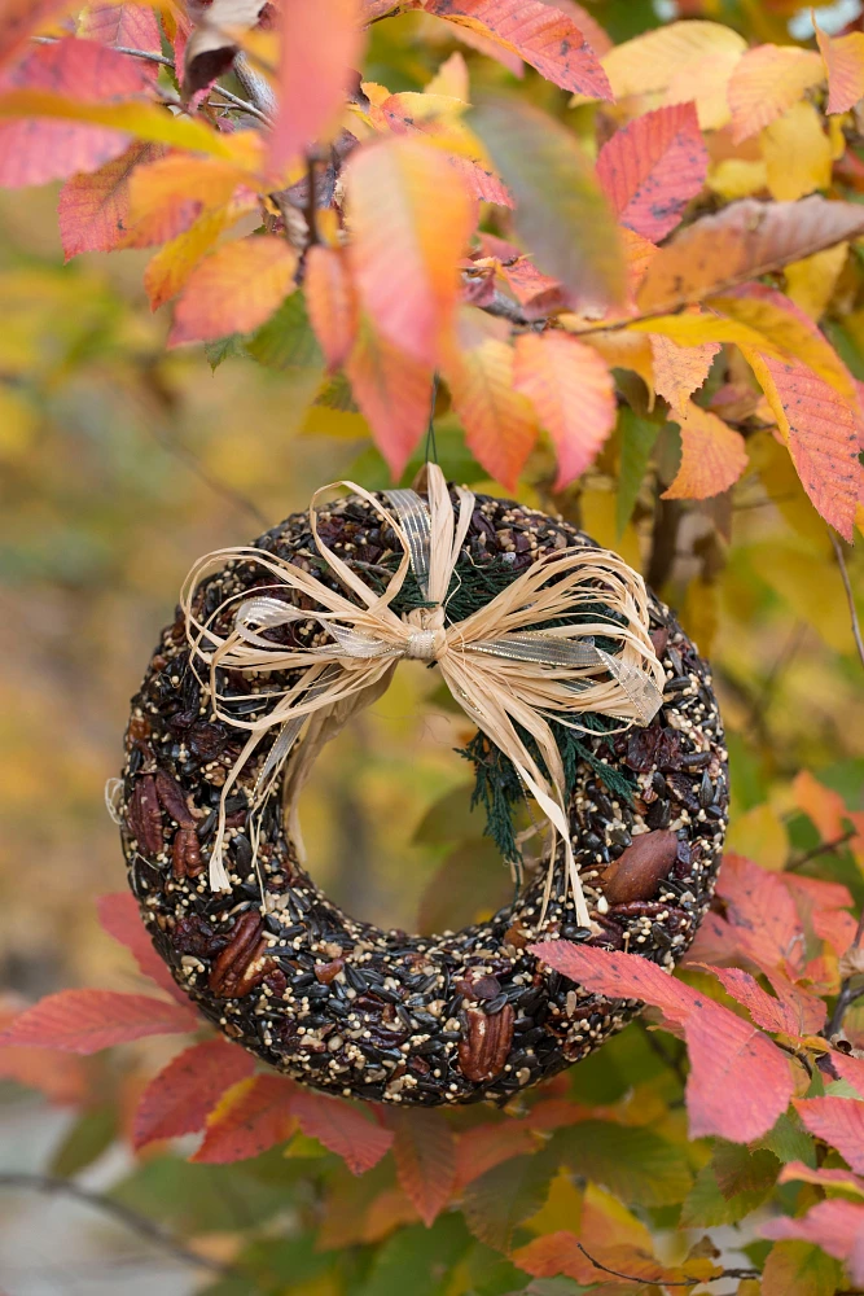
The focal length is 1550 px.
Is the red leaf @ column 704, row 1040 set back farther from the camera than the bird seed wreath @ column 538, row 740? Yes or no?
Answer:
no
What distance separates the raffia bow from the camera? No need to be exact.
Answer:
Close to 573mm.
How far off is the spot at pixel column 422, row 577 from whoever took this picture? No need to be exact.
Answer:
Depth: 565mm.
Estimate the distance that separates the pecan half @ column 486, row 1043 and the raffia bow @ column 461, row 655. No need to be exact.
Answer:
Approximately 141mm.
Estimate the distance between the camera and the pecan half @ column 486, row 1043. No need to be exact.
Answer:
Around 561mm.
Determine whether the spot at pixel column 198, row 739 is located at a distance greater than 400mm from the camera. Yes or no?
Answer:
yes
